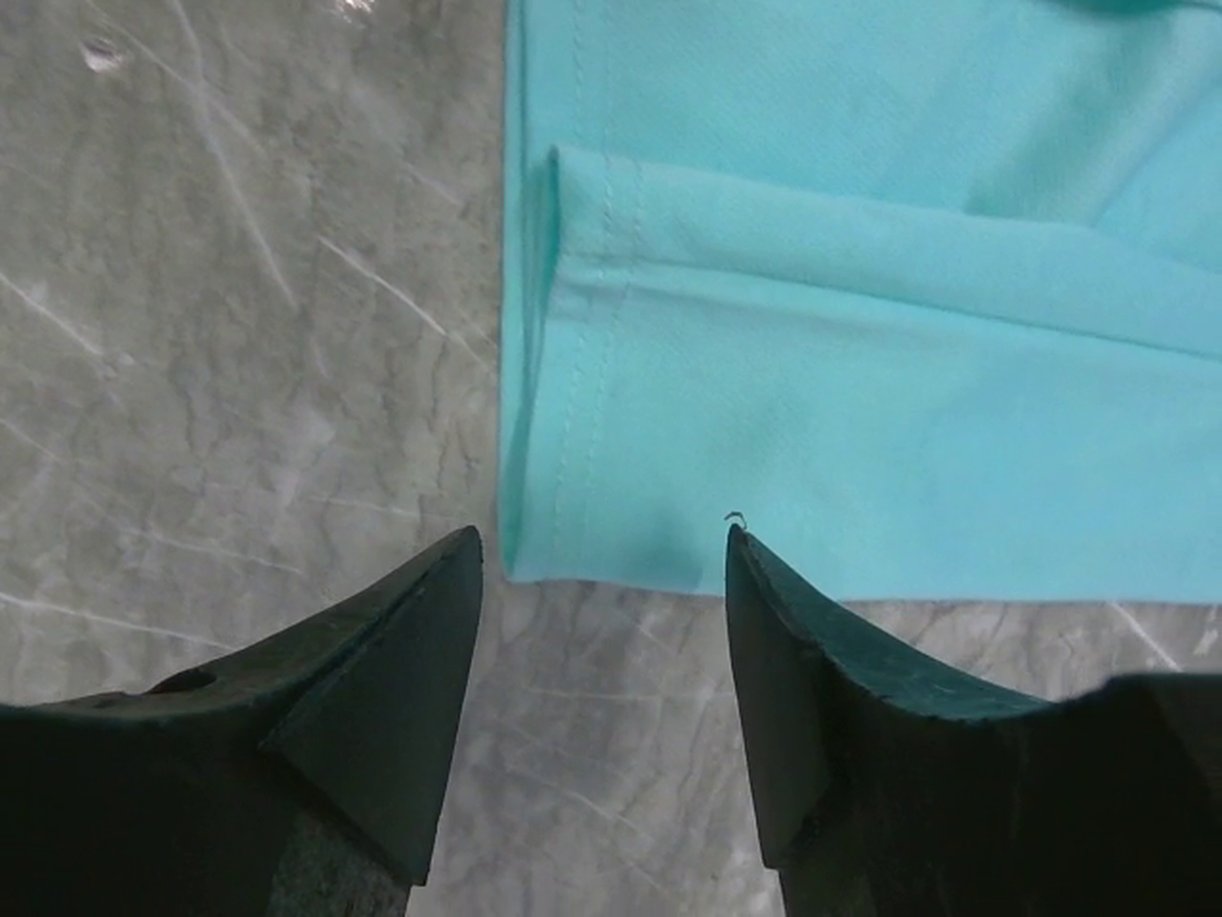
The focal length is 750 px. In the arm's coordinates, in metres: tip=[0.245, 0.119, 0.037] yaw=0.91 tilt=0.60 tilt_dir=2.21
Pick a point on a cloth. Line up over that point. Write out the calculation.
Cloth: at (863, 268)
Spot straight below the gripper: (581, 496)
Error right in the image ≈ 0.067 m
Error up in the image ≈ 0.051 m
Image right, in the arm's axes = (cos(yaw), sin(yaw)) = (cos(0.91), sin(0.91)) = (0.614, 0.790)
Image up, in the arm's axes = (-sin(yaw), cos(yaw)) = (-0.790, 0.614)
Move = error right * image right + error up * image up = 0.067 * (0.614, 0.790) + 0.051 * (-0.790, 0.614) = (0.001, 0.084) m
Target = tip + move = (0.245, 0.119) + (0.001, 0.084) = (0.246, 0.203) m
Distance to move = sqrt(0.001^2 + 0.084^2) = 0.084 m
Lined up before moving (within 0.02 m)? 0.084 >= 0.02, so no
